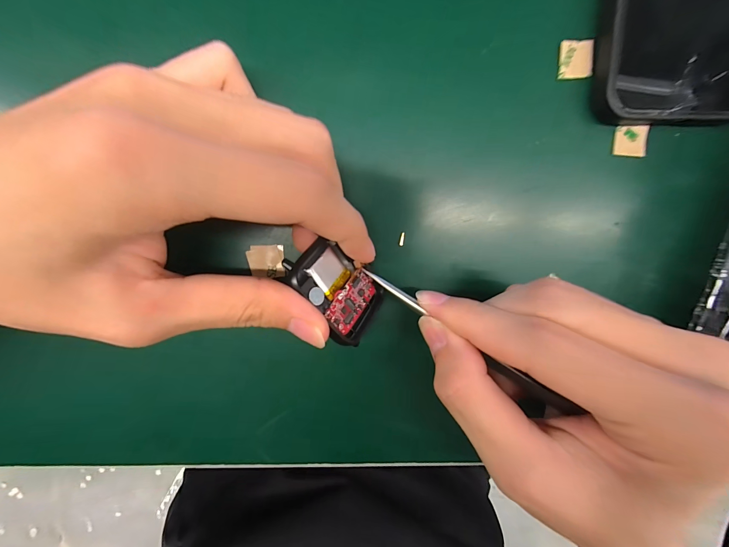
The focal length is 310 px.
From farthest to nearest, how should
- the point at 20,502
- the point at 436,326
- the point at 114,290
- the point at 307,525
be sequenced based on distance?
the point at 20,502, the point at 307,525, the point at 436,326, the point at 114,290

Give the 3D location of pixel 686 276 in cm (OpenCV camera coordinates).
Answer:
(16.4, 0.2, 15.7)

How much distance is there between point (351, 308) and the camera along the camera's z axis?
136 millimetres

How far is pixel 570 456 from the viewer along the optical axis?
107 millimetres

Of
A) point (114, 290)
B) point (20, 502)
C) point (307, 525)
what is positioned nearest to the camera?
point (114, 290)

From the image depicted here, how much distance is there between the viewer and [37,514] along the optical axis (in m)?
0.94

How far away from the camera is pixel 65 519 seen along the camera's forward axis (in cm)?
93.9

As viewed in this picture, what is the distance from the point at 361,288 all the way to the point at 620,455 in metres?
0.11

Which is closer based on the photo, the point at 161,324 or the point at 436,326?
the point at 161,324

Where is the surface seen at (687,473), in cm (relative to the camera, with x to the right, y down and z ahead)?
(9.1, 5.7, 8.7)

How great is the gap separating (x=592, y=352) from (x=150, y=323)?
14.3 cm

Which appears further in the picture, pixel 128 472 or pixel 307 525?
pixel 128 472

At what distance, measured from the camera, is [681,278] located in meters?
0.16

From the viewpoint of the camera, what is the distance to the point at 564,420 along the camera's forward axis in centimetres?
11.5

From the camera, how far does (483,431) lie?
0.370ft

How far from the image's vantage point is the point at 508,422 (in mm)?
111

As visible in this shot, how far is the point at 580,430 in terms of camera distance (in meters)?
0.11

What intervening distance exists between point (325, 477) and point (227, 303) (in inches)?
9.33

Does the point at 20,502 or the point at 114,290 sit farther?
the point at 20,502

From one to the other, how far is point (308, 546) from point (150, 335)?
0.23 m

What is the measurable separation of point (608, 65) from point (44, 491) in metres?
1.52

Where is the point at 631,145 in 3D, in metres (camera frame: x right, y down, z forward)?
(0.129, -0.062, 0.150)
